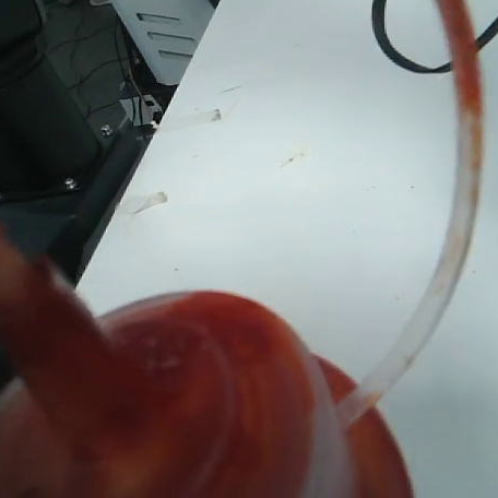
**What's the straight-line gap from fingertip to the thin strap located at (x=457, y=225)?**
The gap is 21.8cm.

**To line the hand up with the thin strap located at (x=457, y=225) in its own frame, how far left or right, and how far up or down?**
Shift 9.7cm right and 4.3cm down.

